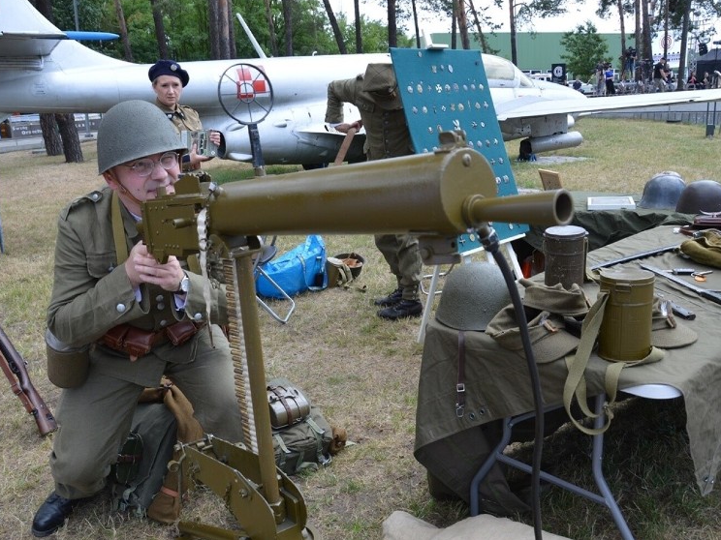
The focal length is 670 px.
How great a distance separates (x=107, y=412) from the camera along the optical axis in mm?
2704

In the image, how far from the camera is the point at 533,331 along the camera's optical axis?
7.33 feet

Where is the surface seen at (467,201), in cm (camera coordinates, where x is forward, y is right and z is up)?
(119, 19, 12)

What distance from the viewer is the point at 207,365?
9.51ft

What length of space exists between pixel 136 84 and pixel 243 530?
38.9 ft

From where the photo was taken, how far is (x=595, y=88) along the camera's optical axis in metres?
40.2

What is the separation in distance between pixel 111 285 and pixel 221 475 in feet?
2.46

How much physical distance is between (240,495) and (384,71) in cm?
323

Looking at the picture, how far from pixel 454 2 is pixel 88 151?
16652 millimetres

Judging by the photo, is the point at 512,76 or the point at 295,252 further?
the point at 512,76

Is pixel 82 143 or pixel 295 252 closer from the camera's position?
pixel 295 252

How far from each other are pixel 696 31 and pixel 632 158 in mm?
51657

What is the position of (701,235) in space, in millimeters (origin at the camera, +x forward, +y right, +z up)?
(3373, 1698, 172)

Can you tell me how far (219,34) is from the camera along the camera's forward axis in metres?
17.6

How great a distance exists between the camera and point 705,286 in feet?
9.14

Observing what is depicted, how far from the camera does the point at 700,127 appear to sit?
20.8 metres

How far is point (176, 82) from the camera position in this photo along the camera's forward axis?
574 centimetres

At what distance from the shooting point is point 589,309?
220cm

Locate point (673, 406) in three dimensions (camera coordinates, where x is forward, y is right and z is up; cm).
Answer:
(350, 162, -71)

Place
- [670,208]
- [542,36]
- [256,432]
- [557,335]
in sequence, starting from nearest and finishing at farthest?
[256,432], [557,335], [670,208], [542,36]

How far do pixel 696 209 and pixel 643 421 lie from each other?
1.49 m

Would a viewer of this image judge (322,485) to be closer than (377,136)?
Yes

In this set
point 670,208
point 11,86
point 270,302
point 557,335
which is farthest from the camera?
point 11,86
